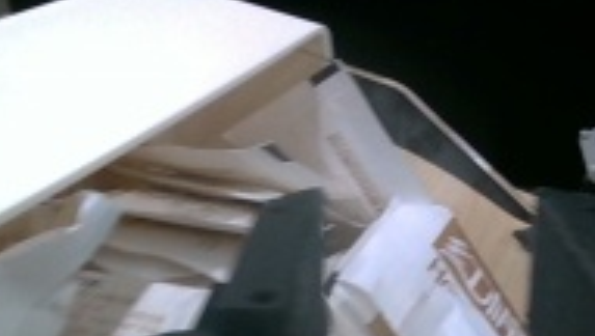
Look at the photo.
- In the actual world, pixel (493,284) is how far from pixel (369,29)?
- ~30.0 inches.
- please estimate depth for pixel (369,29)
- ~35.7 inches.
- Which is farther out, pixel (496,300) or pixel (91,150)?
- Pixel (496,300).
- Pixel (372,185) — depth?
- ~7.4 inches.
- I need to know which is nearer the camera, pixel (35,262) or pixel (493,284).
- Pixel (35,262).
